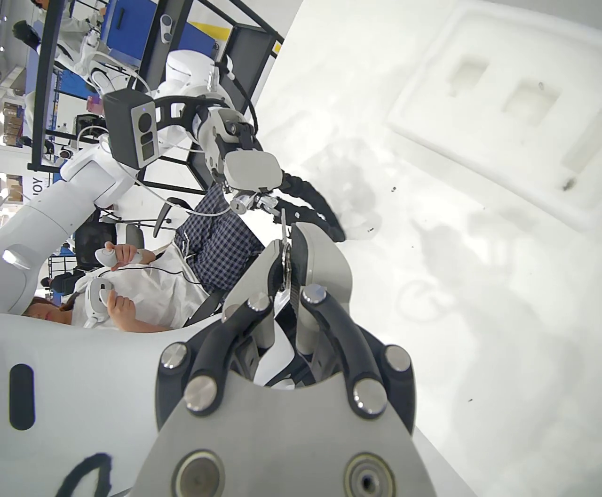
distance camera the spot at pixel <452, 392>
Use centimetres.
33.7 cm or so.
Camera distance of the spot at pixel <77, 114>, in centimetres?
355.1 cm.
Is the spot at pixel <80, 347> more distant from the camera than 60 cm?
nope
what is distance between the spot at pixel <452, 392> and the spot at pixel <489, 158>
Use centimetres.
approx 36.1 cm
